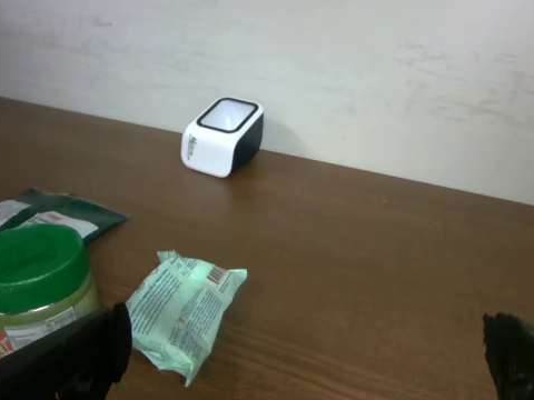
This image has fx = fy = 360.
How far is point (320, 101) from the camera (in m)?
0.59
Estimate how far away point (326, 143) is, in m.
0.62
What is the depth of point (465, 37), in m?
0.50
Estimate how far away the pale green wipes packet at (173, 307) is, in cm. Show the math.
Real span: about 6.6 cm
Edge pixels: (136, 290), (217, 329)
Apparent span = sqrt((217 - 136)^2 + (329 - 290)^2) = 90 px
Depth = focal length * real span / apparent span = 360 * 6.6 / 90 = 26.4 cm
